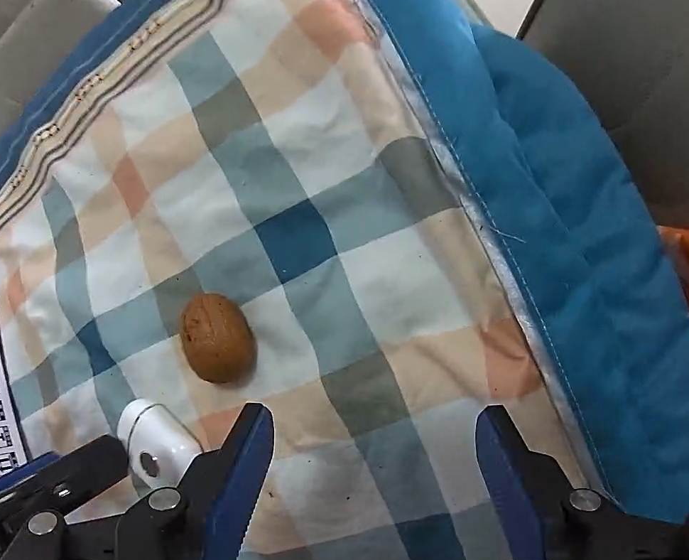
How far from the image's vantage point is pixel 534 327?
151mm

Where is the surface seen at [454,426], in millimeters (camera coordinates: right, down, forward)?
(44, 59, 165)

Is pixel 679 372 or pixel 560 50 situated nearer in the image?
pixel 679 372

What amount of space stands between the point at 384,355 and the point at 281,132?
0.355ft

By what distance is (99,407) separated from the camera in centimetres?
23.0

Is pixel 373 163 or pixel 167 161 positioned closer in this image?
pixel 373 163

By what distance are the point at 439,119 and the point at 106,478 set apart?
8.38 inches

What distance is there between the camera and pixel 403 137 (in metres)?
0.166

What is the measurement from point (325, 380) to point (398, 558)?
0.303ft

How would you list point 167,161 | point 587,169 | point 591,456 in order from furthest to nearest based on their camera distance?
point 167,161 → point 587,169 → point 591,456

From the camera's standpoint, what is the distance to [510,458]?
7.9 cm

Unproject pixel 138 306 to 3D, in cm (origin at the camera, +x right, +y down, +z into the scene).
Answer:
(-11.3, 1.4, 22.1)

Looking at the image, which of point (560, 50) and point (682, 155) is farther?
point (560, 50)

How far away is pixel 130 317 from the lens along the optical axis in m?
0.223

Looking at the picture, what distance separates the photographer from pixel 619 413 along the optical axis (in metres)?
0.136

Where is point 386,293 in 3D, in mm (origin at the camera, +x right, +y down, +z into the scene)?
(17, 6, 175)

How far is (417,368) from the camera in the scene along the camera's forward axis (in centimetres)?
17.0

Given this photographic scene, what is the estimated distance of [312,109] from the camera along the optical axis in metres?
0.182

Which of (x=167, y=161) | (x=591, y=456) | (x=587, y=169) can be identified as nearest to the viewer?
(x=591, y=456)

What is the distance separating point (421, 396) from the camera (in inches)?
6.68

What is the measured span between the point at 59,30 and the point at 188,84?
0.567m

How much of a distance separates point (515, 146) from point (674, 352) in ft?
0.401

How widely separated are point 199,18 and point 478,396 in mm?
236
